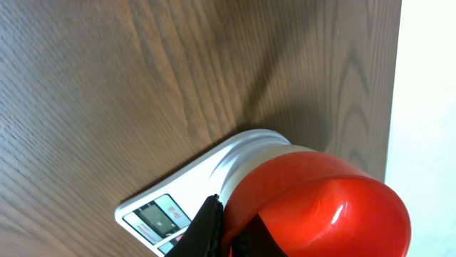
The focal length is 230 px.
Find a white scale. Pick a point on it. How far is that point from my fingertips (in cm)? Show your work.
Where the fingertips would meet: pixel (227, 210), depth ≈ 9.5 cm
White scale: pixel (155, 215), depth ≈ 25.9 cm
Ahead = object depth - fingertip depth = 25.9 - 9.5 = 16.4 cm
Right of the fingertips ≈ -8.3 cm
Down from the fingertips ≈ 6.3 cm
Straight-line distance = √(ahead² + right² + down²) = √(16.4² + (-8.3)² + 6.3²) = 19.4 cm
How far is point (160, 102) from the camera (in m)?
0.227
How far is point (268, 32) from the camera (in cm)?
25.0
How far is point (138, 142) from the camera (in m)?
0.233
